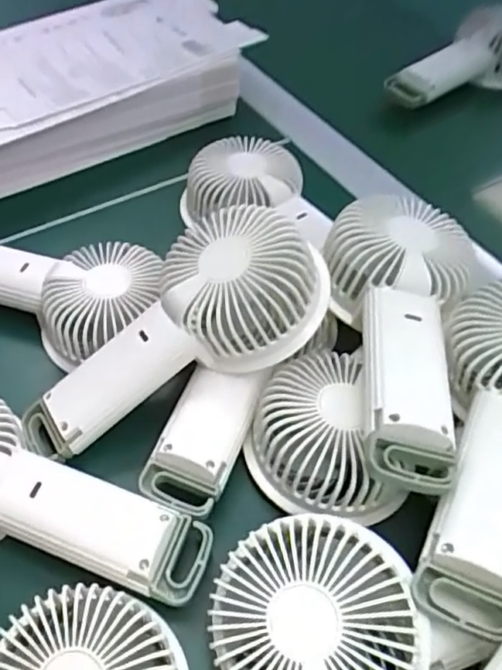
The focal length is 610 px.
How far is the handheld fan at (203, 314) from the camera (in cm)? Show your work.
Endpoints: (27, 444), (309, 243)
Real size ≈ 18.8 cm
Apparent size = √((309 - 27)² + (444 - 243)²) = 346 px
Distance = focal length × real size / apparent size = 610 × 18.8 / 346 = 33.1 cm
